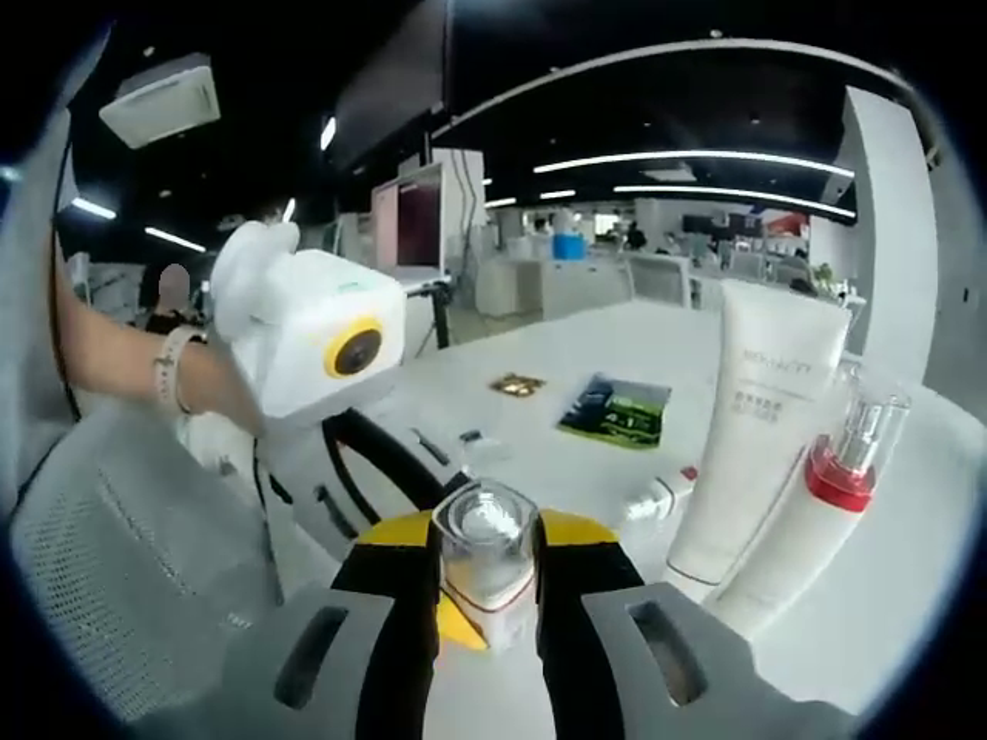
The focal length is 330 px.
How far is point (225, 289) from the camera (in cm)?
8.8
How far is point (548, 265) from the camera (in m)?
2.909
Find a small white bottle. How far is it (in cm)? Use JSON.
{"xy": [656, 501], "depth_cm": 20.6}
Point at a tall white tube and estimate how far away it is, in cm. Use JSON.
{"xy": [756, 432], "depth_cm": 10.0}
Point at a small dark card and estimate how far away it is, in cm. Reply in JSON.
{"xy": [518, 384], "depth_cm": 46.9}
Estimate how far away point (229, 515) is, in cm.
22.1
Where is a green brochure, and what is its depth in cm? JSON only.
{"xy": [617, 409], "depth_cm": 37.7}
